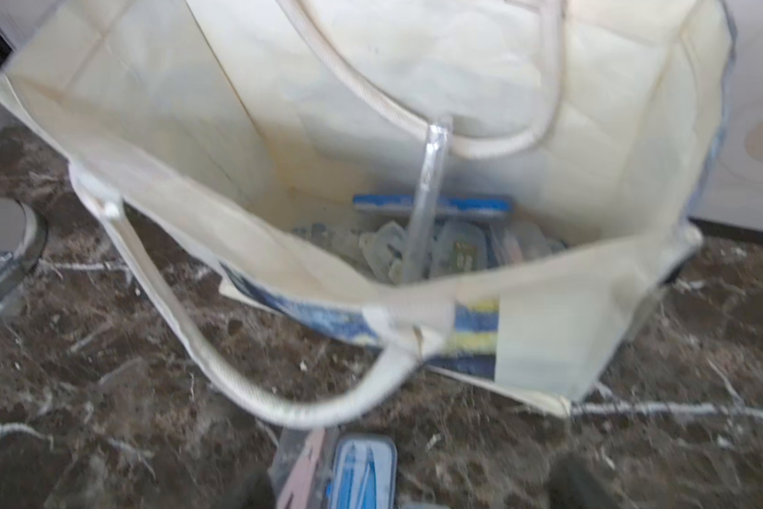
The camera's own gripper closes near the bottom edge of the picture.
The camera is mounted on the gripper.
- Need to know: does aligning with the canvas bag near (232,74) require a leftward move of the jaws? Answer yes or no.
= yes
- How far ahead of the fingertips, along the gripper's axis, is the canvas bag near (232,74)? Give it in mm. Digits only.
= 339
